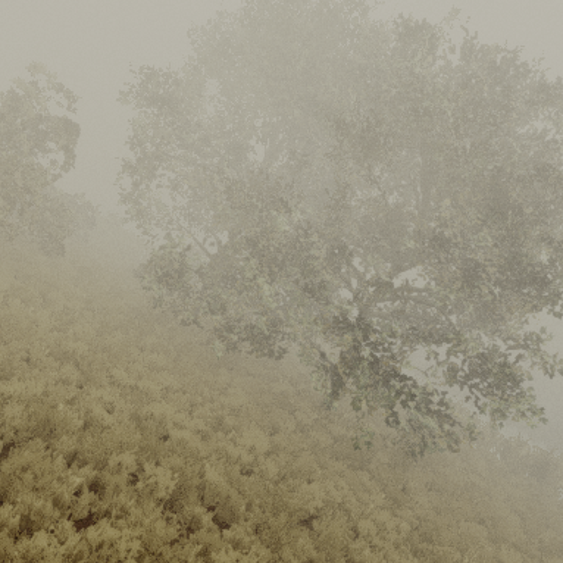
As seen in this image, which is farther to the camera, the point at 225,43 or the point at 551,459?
the point at 551,459

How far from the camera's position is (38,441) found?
646 centimetres

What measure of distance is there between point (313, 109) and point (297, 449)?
11503 millimetres

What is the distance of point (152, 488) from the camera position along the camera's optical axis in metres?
6.86

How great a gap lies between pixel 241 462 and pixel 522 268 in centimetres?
786

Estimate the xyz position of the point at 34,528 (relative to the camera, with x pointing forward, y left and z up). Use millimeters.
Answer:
(5380, 2889, -2866)

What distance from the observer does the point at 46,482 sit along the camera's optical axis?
5.72 meters

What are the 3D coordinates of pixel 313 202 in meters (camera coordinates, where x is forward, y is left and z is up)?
(19.24, -1.25, 3.28)

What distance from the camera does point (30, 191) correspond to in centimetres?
1518

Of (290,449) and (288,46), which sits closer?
(290,449)

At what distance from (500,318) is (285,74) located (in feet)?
36.3

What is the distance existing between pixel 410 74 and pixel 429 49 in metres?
0.99

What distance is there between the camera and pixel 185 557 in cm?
593

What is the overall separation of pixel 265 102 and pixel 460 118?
498 inches

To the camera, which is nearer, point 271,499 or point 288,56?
point 271,499

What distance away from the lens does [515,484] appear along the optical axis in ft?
63.9

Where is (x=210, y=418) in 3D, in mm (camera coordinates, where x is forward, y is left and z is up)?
(10662, 1629, -3063)

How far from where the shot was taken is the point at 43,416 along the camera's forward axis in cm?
683

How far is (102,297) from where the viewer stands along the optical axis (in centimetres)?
1593

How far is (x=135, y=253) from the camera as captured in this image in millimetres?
32728

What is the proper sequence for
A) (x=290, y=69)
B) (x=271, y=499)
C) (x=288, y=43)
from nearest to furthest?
(x=271, y=499) → (x=290, y=69) → (x=288, y=43)

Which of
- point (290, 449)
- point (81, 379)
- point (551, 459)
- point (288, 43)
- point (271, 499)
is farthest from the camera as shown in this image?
point (551, 459)

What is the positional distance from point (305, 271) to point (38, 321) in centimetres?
719
